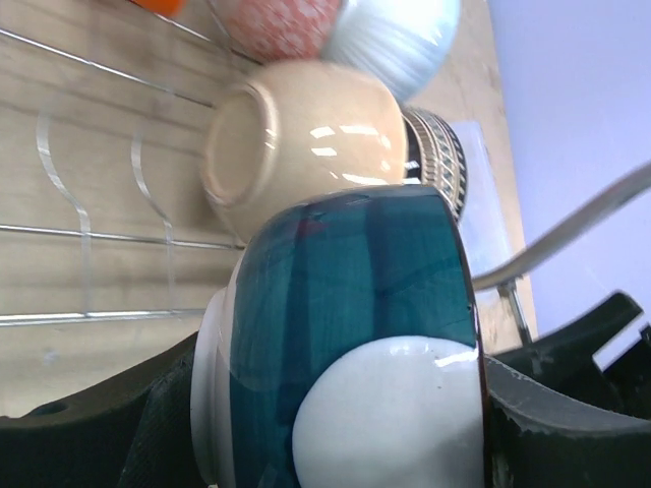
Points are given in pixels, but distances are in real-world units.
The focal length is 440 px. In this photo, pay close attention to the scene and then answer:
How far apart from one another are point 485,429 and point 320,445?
29 millimetres

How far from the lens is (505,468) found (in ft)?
0.222

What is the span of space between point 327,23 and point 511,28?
68.6 centimetres

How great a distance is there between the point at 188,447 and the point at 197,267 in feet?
0.623

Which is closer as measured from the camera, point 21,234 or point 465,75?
point 21,234

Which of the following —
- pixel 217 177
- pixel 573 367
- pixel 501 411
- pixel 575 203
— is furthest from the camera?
pixel 575 203

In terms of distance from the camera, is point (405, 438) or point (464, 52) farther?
point (464, 52)

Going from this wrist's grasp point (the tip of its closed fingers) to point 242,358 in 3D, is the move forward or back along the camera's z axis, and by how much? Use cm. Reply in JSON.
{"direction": "back", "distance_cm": 6.1}

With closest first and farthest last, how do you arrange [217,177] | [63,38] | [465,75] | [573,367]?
[217,177], [63,38], [573,367], [465,75]

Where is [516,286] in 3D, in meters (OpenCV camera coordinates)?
(0.286, 0.063, 0.638)

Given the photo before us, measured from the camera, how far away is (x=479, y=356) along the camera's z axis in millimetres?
78

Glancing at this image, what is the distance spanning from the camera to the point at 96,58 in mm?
257

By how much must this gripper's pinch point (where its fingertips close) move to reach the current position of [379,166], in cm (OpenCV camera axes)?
(2.5, -6.3, 5.9)

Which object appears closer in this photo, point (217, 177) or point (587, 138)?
point (217, 177)

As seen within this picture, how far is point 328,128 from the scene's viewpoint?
0.648ft

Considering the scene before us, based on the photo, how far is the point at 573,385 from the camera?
0.948ft

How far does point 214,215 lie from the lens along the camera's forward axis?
0.298m

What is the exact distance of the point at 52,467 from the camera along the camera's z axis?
0.197 feet

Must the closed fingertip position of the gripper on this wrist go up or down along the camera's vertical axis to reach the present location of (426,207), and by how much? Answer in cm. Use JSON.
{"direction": "up", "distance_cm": 3.4}

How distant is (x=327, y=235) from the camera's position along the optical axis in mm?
94

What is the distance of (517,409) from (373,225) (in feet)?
0.146

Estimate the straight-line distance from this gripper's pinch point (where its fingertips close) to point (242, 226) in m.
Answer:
0.086

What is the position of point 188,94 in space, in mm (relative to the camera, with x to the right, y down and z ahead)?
(-91, -100, 297)

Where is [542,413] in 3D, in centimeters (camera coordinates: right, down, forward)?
(3.5, 2.7, 6.8)

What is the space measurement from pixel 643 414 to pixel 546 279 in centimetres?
51.3

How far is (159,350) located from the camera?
259mm
